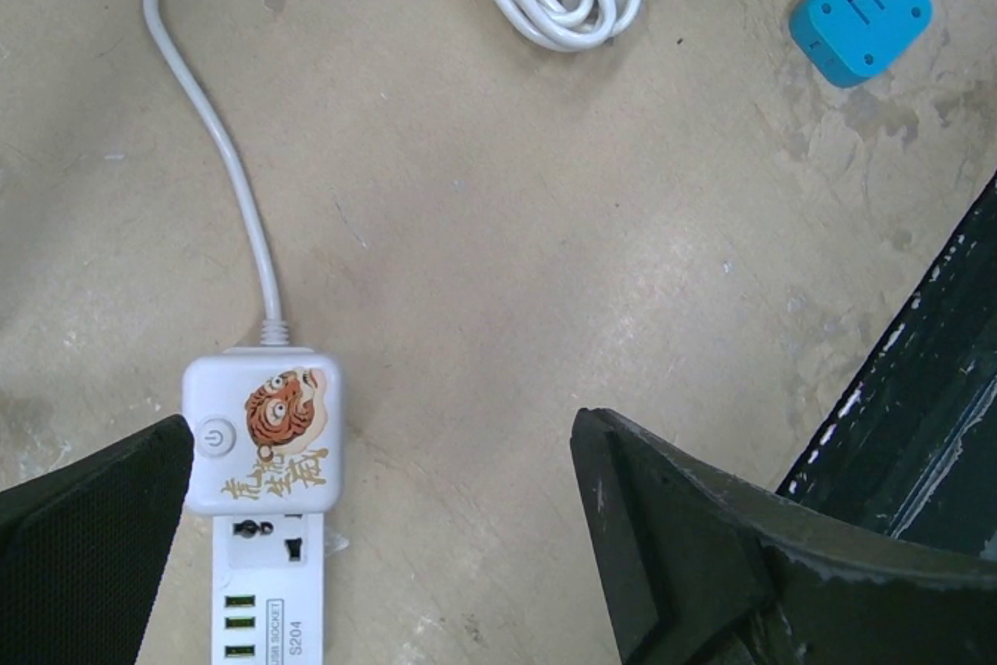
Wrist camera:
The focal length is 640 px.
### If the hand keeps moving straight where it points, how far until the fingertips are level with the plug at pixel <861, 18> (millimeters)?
264 millimeters

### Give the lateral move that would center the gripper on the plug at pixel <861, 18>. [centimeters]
24.4 centimeters right

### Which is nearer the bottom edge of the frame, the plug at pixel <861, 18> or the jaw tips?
the jaw tips

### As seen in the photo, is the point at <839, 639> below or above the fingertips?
below

